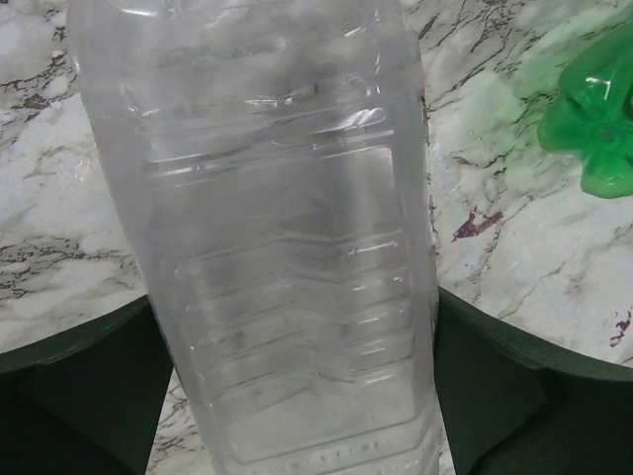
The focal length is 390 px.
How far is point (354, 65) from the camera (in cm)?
15.4
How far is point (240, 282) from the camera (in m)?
0.152
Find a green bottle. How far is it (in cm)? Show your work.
Location: (587, 121)
Edges: (585, 49), (585, 191)
Apparent span = 191 - 49 = 142 px
Physical span ~ 5.2 cm
Depth = focal length * physical span / apparent span = 390 * 5.2 / 142 = 14.3 cm
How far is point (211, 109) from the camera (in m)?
0.148
